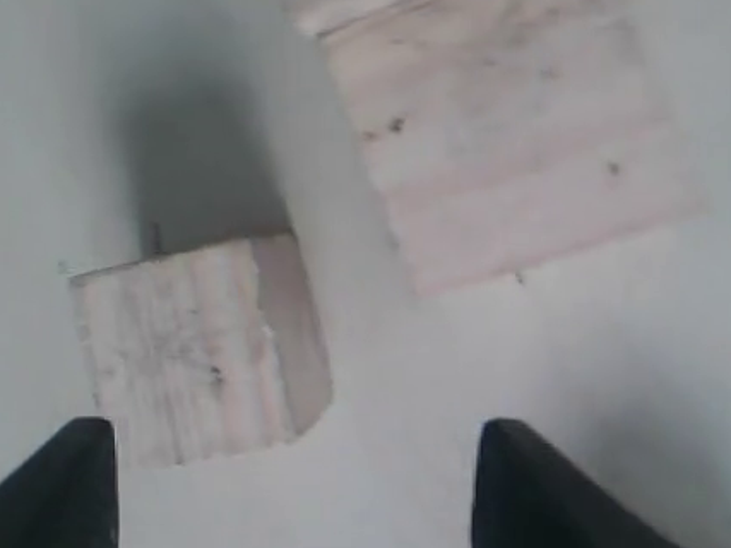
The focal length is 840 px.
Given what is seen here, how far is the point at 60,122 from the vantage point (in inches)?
10.11

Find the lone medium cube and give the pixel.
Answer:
(197, 348)

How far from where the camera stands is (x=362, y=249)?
9.50 inches

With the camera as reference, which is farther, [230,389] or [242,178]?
[242,178]

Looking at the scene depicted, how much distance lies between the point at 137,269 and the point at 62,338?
0.074 m

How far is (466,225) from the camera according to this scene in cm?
17.5

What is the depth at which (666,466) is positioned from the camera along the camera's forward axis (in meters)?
0.229

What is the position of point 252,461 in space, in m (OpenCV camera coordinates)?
(-0.033, 0.055, 0.248)

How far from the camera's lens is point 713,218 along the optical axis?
0.225 metres

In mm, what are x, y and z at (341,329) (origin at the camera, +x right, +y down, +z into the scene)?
(-7, 16, 243)

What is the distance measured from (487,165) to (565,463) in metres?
0.080

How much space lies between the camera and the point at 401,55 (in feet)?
0.573

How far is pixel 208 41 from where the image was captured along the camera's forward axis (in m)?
0.246

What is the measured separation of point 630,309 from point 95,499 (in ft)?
0.534

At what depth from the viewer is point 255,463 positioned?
0.814 feet

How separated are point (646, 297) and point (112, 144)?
16.0cm

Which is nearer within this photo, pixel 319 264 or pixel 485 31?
pixel 485 31
